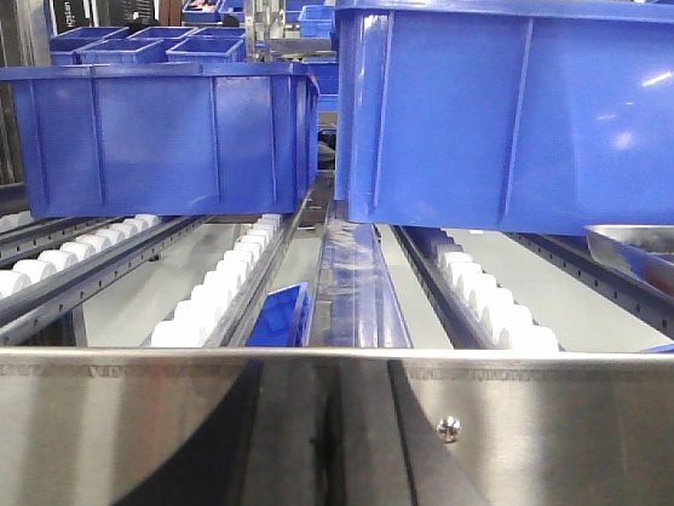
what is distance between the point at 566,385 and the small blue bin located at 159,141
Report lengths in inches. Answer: 22.4 in.
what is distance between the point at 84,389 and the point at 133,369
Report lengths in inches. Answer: 0.7 in.
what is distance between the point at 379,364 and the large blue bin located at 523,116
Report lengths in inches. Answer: 15.5 in.
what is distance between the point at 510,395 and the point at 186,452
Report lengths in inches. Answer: 5.8 in.
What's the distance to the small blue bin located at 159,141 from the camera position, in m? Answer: 0.669 m.
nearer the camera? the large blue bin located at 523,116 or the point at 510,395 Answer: The point at 510,395.
